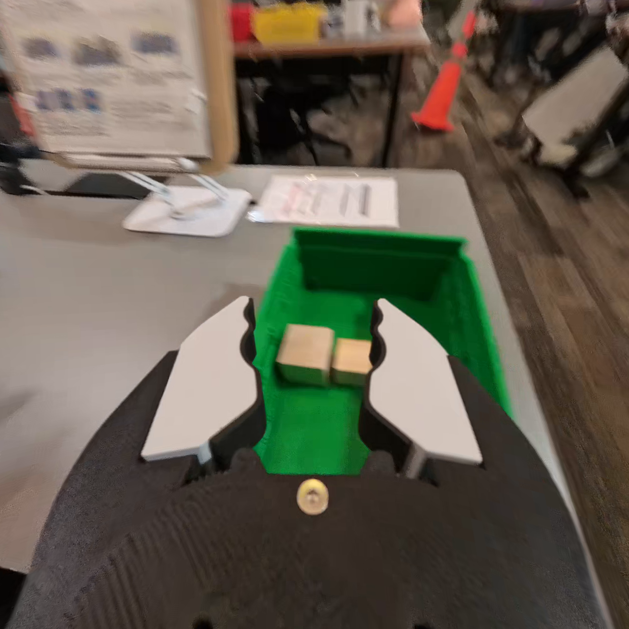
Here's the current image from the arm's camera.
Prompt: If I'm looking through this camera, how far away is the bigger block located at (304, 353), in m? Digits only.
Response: 0.282

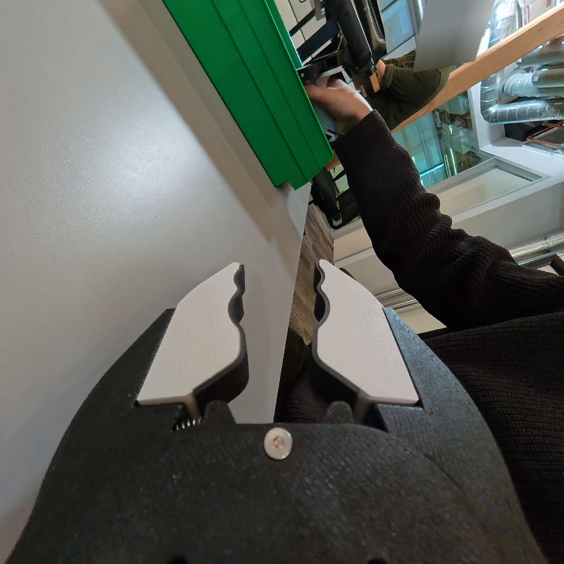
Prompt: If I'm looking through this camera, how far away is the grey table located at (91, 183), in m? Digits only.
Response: 0.131

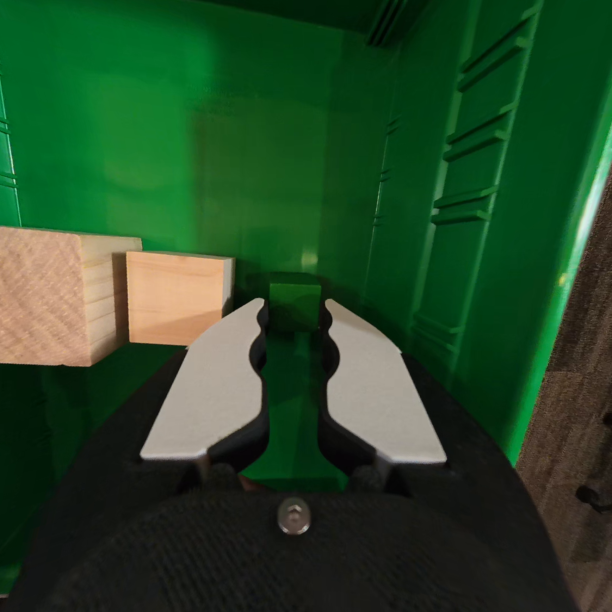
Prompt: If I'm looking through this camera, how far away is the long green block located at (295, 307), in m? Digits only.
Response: 0.140

